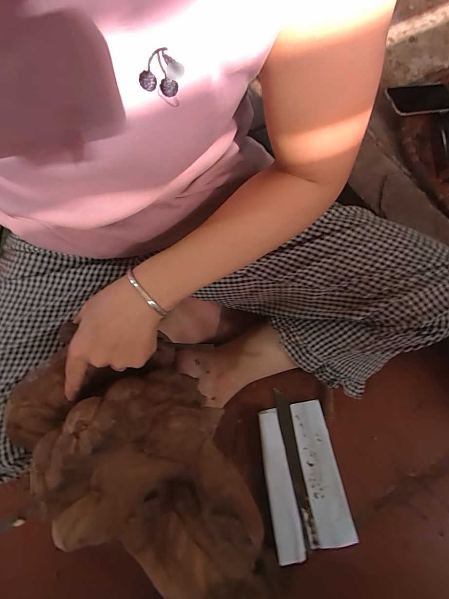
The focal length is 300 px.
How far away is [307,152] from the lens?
0.241m

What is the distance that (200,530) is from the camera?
328mm

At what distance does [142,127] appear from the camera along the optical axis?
0.571 feet

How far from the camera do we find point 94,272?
0.374 m

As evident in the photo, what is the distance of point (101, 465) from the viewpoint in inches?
11.91

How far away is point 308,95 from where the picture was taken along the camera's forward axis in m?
0.205

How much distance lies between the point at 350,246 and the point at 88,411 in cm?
34.9

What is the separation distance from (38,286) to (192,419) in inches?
9.98

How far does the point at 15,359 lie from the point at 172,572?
307 mm

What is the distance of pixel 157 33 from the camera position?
13.9cm

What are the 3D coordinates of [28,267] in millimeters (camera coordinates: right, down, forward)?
(-252, -41, 384)

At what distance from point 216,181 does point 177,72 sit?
17.8cm

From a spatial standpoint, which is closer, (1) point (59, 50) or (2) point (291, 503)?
(1) point (59, 50)

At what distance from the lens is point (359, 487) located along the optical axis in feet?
1.565

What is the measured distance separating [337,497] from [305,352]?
9.81 inches

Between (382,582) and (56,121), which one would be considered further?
(382,582)

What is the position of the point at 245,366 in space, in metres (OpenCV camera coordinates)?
(0.032, 0.105, 0.468)

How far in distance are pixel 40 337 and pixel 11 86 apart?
0.294 meters

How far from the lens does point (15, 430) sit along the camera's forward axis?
0.344 metres

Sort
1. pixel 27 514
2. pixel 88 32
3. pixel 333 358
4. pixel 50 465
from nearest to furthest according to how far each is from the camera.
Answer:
pixel 88 32, pixel 50 465, pixel 333 358, pixel 27 514

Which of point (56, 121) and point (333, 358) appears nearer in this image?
point (56, 121)

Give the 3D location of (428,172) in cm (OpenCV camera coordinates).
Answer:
(37.0, -23.0, 54.3)

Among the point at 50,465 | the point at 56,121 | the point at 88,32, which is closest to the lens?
the point at 88,32
